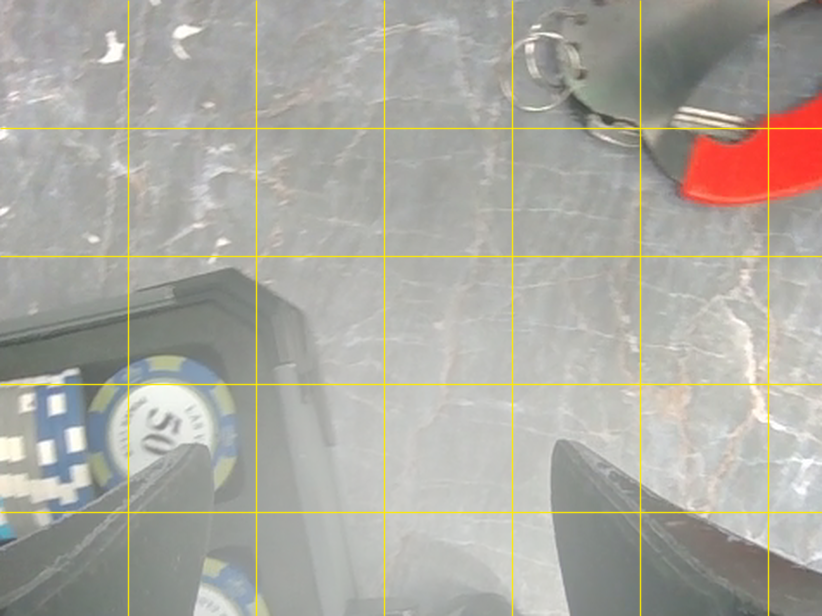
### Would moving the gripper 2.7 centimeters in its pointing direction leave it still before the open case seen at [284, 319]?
yep

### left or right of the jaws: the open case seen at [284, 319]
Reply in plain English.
Easy: left.

